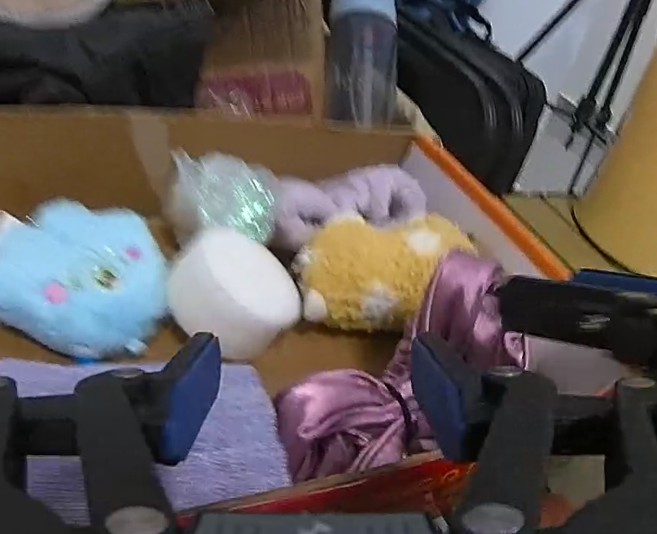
Question: What is the Euclidean distance between the box seen at <157, 142> and the blue plush seen at <76, 280>? In centimeters, please.
Answer: Approximately 10.7cm.

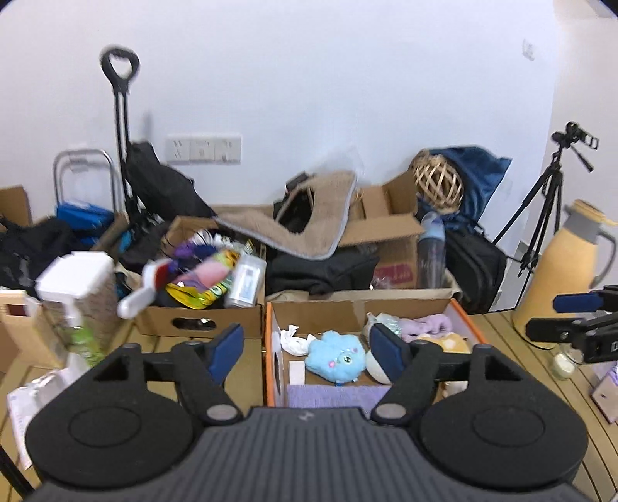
Question: What is the Euclidean distance between the tripod seen at <549, 200> and the purple cloth seen at <331, 396>? In centimeters, please.
Answer: Approximately 106.6cm.

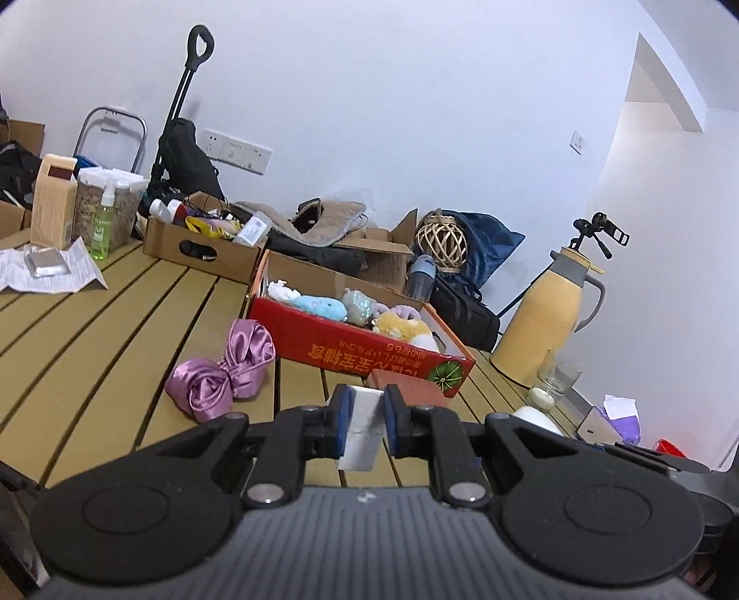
Question: What is the Euclidean distance between the small white foam block seen at <363, 426> and the point at <614, 266>? In centimeters, please.
Answer: Approximately 266.8cm.

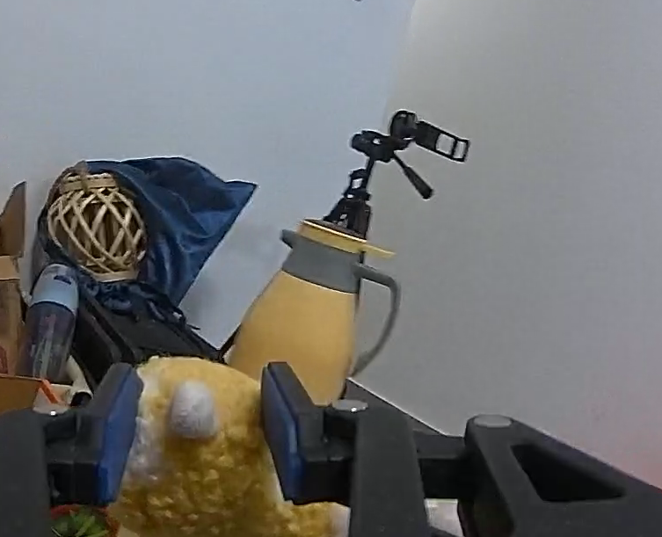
Question: What is the Euclidean distance between the yellow plush toy seen at <207, 478> and the point at <569, 199>? In centimeters, please.
Answer: Approximately 243.7cm.

